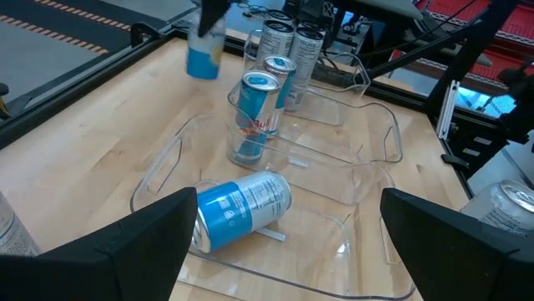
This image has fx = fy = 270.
Question: Tracing a straight line with your finger from the silver can at (x=501, y=206) toward the silver-white soda can at (x=17, y=243), do you move right or left?
Answer: left

Question: In a photo editor, should I drag the blue-and-white cylindrical metal can at (x=244, y=204) left or right to bring it horizontally closer to the silver can at (x=501, y=206)?
Answer: right

Question: Suppose the silver-white soda can at (x=17, y=243) gets flicked horizontally so it crosses the whole picture before leaving. Does it go right or left?
Answer: right

Question: A rope from the camera is just long enough to reach the silver-white soda can at (x=17, y=243). Would it reach the silver can at (x=501, y=206) too?
Answer: no

